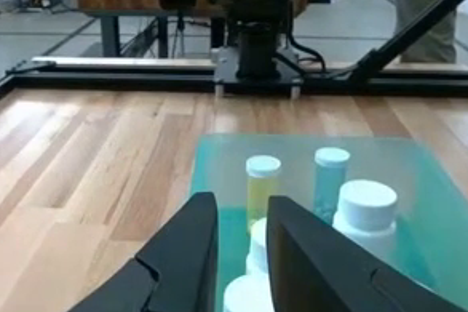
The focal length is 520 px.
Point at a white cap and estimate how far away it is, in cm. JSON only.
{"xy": [366, 207], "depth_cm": 33.0}
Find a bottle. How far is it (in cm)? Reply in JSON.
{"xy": [331, 157], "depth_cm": 41.7}
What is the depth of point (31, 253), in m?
0.41
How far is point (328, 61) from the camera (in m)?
0.82
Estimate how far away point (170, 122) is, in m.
0.66
